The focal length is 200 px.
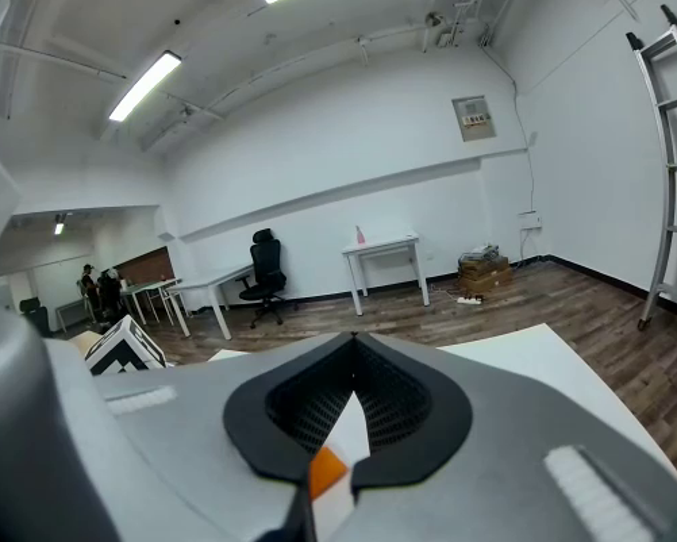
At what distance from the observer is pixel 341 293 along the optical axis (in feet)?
8.199

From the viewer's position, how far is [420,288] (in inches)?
84.09

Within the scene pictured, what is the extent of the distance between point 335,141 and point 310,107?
52.2 centimetres

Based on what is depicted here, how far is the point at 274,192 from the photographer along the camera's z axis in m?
2.224

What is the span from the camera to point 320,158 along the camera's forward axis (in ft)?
6.472

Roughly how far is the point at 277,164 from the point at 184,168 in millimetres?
1705

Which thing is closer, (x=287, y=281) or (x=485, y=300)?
(x=485, y=300)

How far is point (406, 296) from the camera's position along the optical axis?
2.092m

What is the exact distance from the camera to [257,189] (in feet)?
7.437

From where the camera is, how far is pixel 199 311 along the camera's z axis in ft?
10.602

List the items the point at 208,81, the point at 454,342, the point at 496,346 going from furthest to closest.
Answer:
the point at 208,81
the point at 454,342
the point at 496,346

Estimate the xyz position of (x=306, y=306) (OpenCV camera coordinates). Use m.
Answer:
(-0.402, 0.439, 2.560)

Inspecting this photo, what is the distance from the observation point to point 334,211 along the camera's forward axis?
219.6cm

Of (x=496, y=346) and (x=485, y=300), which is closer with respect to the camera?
(x=496, y=346)

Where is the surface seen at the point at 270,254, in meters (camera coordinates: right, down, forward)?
(-0.820, -0.183, 2.440)

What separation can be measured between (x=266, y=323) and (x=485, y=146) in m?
3.075

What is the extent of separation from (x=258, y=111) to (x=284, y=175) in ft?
2.989

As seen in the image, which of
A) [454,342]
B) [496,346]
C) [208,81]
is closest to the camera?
[496,346]

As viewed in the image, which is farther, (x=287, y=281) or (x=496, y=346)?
(x=287, y=281)

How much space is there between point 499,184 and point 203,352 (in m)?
3.576

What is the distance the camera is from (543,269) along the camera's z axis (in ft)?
4.905

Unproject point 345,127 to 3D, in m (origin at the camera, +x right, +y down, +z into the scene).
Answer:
(0.043, -1.481, 1.800)

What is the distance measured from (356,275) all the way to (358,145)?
1.434 metres
